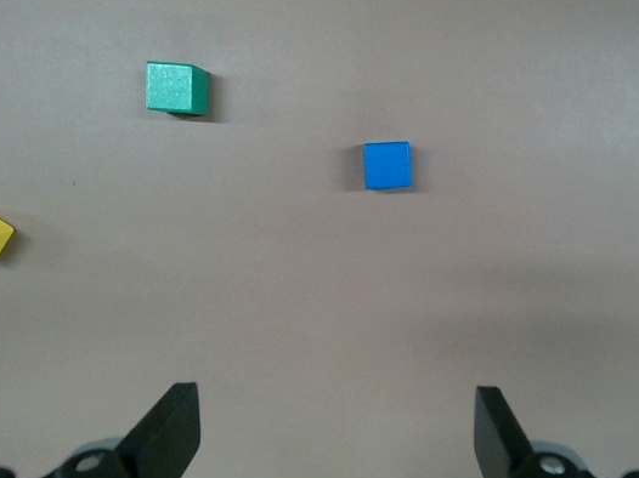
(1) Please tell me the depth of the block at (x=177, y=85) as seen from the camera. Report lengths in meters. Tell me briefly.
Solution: The estimated depth of the block at (x=177, y=85) from the camera is 0.487 meters.
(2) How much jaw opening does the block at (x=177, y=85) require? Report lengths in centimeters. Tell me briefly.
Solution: For the block at (x=177, y=85), the width is 6.5 centimeters.
